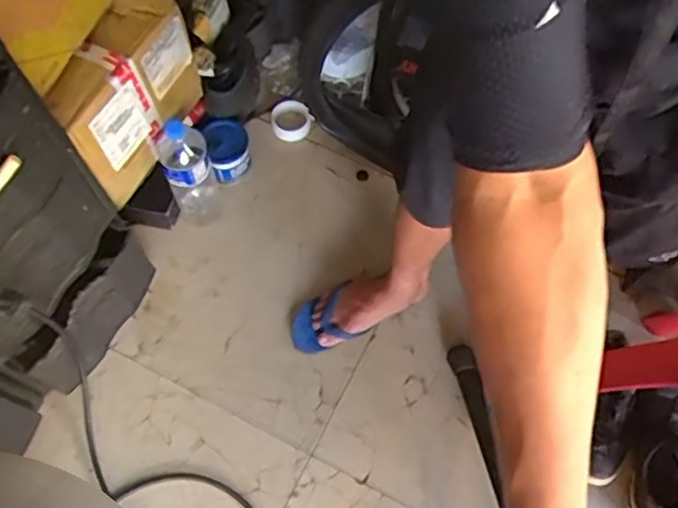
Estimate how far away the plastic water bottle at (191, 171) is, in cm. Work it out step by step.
Endpoints: (173, 118), (202, 222)
Real size ≈ 20.8 cm
Apparent size = sqrt((202 - 173)^2 + (222 - 118)^2) = 108 px
Focal length ≈ 640 px
Distance from the camera = focal length * real size / apparent size = 640 * 20.8 / 108 = 123.3 cm
